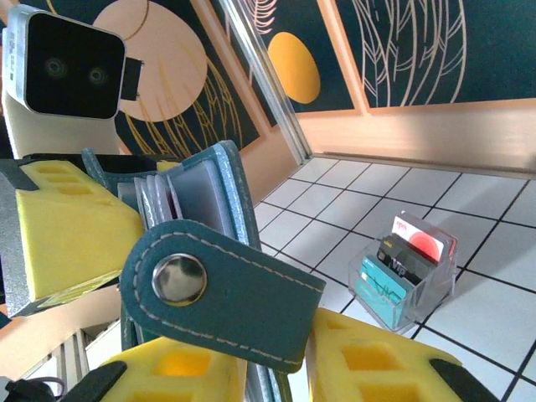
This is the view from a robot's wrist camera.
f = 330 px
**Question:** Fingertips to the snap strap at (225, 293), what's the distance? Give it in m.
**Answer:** Around 0.033 m to the snap strap at (225, 293).

